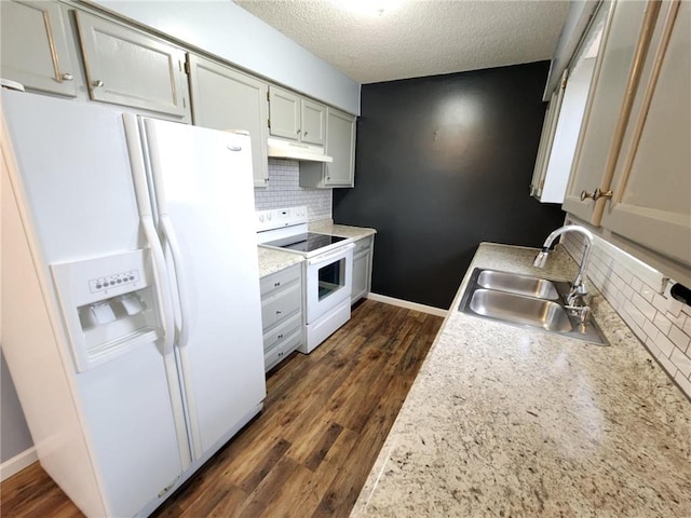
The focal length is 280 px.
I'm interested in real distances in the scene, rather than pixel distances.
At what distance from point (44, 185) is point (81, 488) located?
1258mm

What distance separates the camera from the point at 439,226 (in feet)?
10.0

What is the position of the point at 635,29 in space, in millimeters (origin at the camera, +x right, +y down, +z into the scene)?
(688, -545, 670)

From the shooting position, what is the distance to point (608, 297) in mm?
1310

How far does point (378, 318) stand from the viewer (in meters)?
3.18

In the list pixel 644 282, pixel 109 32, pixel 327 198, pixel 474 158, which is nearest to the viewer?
pixel 644 282

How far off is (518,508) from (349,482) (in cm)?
118

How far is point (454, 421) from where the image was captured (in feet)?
2.39

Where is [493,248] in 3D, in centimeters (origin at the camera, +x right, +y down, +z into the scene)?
(139, -10, 265)

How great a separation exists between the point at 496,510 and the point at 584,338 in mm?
906

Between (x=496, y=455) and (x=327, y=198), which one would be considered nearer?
(x=496, y=455)

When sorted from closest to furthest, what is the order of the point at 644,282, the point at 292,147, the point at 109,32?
the point at 644,282, the point at 109,32, the point at 292,147

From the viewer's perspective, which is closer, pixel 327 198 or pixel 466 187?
pixel 466 187

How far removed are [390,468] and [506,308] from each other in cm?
131

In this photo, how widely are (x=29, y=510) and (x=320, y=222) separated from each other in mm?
2914

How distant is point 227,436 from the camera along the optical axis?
1.61 meters

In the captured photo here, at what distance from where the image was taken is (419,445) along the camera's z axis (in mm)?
659

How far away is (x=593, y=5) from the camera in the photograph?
1126 millimetres

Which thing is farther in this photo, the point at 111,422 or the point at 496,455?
the point at 111,422

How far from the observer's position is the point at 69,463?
117 centimetres

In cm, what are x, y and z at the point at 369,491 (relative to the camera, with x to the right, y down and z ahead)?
(5, 46, 55)

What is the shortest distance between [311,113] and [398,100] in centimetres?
103

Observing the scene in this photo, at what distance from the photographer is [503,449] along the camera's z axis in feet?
2.16
